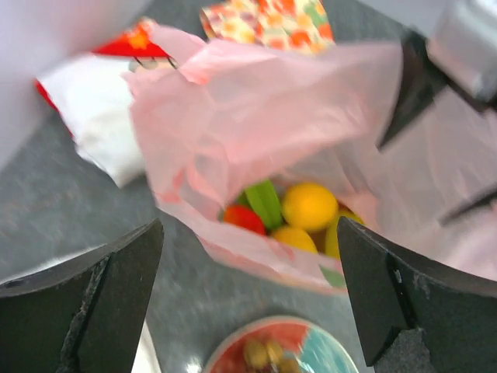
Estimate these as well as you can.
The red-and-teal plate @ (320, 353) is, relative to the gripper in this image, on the right.
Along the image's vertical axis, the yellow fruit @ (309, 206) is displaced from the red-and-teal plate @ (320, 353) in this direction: up.
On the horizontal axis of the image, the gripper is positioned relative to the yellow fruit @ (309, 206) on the left.
